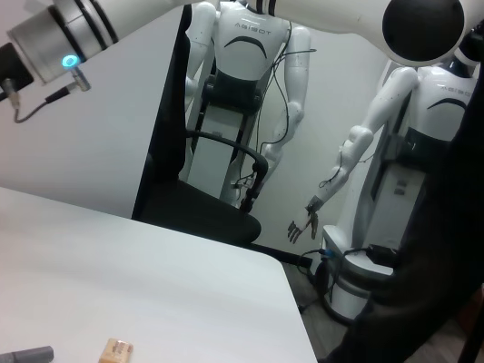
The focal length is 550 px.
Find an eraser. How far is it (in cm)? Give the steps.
Location: (114, 356)
Edges: (102, 353), (128, 361)
Size in the image = √((128 − 102)² + (361 − 353)²) = 27 px
Actual size ≈ 2.2 cm
Depth = focal length × actual size ÷ size in the image = 550 × 2.2 ÷ 27 = 44.8 cm
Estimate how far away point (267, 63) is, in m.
2.334
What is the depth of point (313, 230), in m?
2.665
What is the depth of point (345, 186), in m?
2.969
